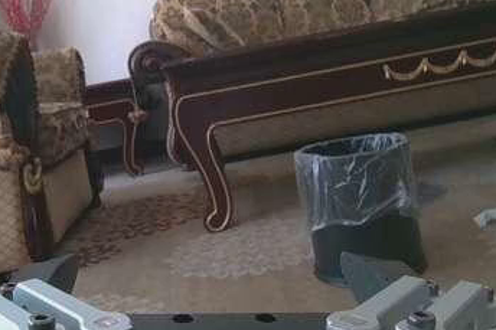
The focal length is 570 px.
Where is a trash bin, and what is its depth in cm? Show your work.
Position in the image: (358, 188)
Endpoints: (307, 217), (415, 199)
Size in pixels = sqrt((415 - 307)^2 + (217 - 199)^2) = 109 px
Actual size: about 20.2 cm
Depth = focal length * actual size / size in pixels = 570 * 20.2 / 109 = 105.6 cm
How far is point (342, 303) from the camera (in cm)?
104.1
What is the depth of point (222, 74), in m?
1.619
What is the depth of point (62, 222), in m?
1.792
